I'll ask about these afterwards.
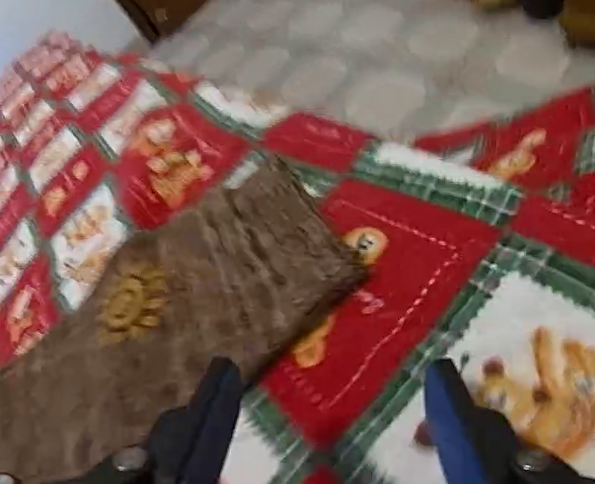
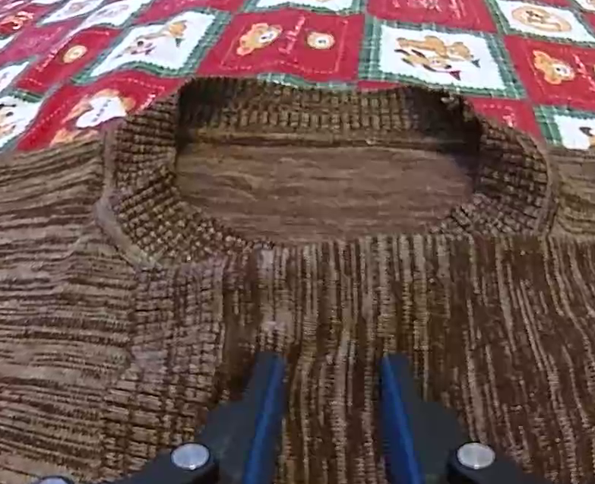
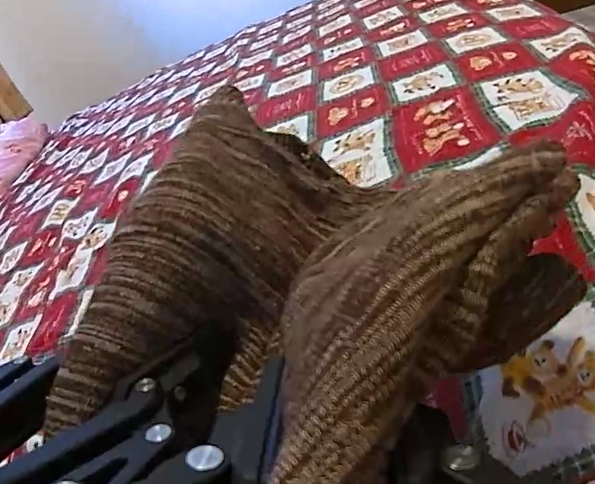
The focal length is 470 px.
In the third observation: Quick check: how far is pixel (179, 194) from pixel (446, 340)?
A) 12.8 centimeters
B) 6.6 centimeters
A

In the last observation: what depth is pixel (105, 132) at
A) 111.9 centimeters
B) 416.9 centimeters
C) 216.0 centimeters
A

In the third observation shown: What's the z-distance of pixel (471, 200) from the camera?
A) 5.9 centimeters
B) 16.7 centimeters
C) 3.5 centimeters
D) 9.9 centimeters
D

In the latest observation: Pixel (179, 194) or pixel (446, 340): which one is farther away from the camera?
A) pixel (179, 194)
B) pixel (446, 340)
A

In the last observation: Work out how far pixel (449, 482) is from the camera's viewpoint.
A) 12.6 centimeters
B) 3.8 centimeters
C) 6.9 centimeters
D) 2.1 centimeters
C

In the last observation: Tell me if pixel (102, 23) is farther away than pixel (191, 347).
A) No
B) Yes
B

